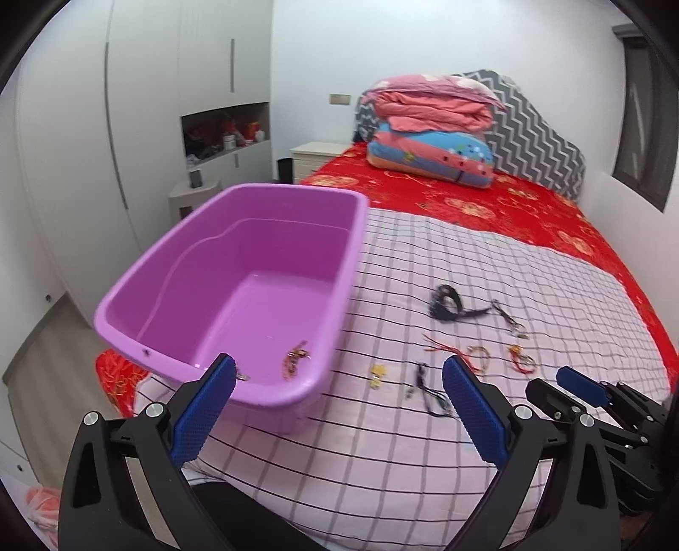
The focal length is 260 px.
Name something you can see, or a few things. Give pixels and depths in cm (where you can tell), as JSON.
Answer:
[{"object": "red cover", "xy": [488, 199], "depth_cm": 103.9}, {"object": "woven red-gold bracelet", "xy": [296, 358]}, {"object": "purple tub", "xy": [238, 193], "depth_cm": 42.0}, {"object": "checked sheet", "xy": [488, 254], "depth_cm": 64.1}]

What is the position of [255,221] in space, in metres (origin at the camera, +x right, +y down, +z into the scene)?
(-0.158, -0.116, 0.459)

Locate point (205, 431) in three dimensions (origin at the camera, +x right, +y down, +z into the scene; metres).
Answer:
(-0.049, 0.054, 0.074)

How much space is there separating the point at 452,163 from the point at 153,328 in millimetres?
1243

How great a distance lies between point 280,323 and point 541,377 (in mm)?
484

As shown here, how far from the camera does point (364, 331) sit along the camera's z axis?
0.420m

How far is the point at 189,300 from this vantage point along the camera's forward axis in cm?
34.0

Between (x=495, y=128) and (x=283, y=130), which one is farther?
(x=283, y=130)

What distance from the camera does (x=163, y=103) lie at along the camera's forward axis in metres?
0.954

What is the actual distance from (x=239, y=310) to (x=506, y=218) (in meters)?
1.016

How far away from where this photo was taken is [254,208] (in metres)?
0.446

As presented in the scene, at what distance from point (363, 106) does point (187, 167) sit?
4.295ft

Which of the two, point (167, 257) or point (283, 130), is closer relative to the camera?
point (167, 257)

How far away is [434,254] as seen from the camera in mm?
617

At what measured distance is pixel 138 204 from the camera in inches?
42.96

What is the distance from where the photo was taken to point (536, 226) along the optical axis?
34.31 inches

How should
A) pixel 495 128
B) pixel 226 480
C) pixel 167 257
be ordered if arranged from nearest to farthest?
pixel 226 480 → pixel 167 257 → pixel 495 128

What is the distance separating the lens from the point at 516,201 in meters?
1.096
